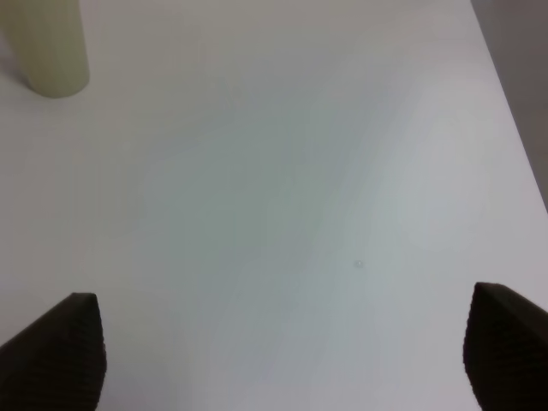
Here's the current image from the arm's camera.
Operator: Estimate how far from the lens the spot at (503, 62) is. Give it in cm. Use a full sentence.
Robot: The spot at (503, 62) has a depth from the camera of 79.2 cm.
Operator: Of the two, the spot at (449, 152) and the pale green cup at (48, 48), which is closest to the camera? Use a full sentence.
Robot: In the depth comparison of the spot at (449, 152) and the pale green cup at (48, 48), the closer one is the pale green cup at (48, 48).
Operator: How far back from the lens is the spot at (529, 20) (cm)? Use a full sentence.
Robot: Along the camera's viewing axis, the spot at (529, 20) is 72.8 cm out.
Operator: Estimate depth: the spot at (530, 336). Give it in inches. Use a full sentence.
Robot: The spot at (530, 336) is at a depth of 3.7 in.
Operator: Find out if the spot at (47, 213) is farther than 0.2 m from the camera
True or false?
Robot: true
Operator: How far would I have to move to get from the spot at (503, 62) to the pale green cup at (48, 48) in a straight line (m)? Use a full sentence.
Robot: The segment joining the spot at (503, 62) and the pale green cup at (48, 48) has a length of 0.657 m.
